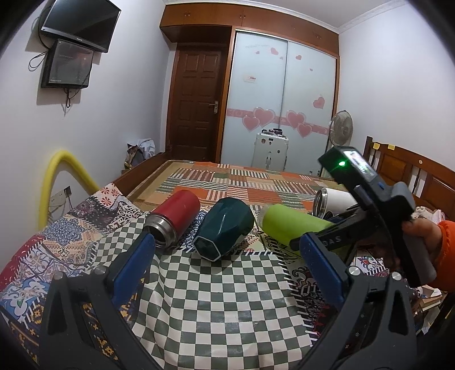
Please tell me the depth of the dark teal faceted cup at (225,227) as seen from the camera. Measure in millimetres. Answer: About 219 mm.
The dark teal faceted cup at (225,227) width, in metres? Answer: About 0.062 m.
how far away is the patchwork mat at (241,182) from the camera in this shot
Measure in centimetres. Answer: About 107.8 cm.
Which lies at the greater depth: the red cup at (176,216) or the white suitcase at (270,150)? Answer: The white suitcase.
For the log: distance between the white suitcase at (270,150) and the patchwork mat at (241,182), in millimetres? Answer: About 856 mm.
